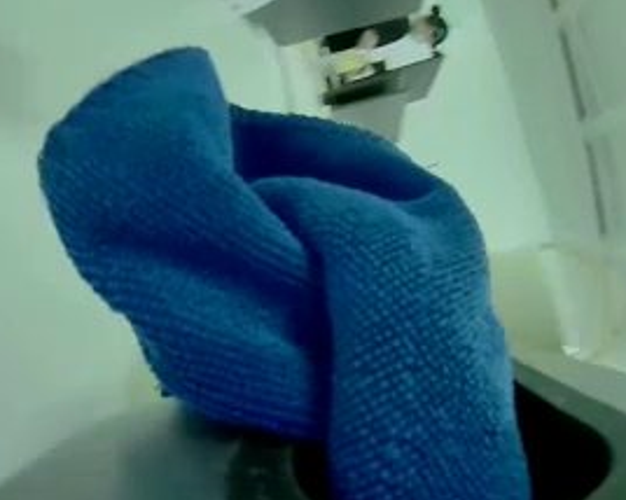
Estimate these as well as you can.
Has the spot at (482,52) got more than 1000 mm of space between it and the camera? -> yes
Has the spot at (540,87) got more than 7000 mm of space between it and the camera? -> no
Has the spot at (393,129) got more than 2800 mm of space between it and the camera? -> no
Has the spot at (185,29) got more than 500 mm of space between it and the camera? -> no
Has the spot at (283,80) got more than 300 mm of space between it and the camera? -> yes
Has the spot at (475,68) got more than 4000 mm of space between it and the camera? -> no
